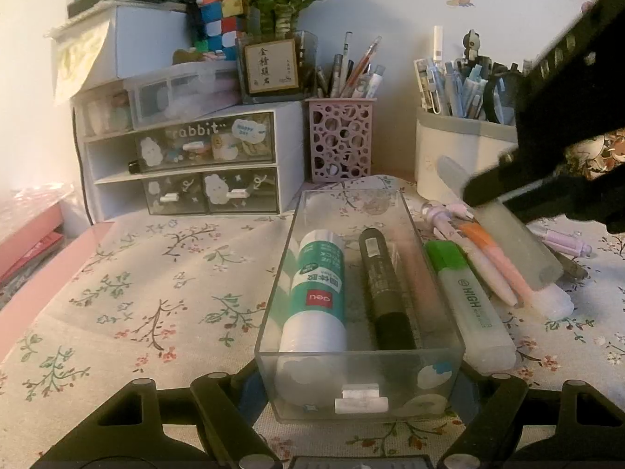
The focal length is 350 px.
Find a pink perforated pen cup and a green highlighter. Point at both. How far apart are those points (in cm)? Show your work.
Pink perforated pen cup: pixel (342, 137), depth ≈ 35.1 cm
Green highlighter: pixel (469, 301), depth ≈ 18.4 cm
Gap in the image plane ≈ 18.3 cm
Depth gap = 35.1 - 18.4 = 16.7 cm
Distance = √(gap in the image plane² + depth gap²) = √(18.3² + 16.7²) = 24.8 cm
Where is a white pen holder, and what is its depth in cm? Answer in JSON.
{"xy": [460, 151], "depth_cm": 28.4}
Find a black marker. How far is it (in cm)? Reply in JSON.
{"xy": [389, 291], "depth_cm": 16.7}
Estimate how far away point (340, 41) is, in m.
0.34
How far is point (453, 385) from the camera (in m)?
0.12
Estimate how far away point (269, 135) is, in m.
0.26
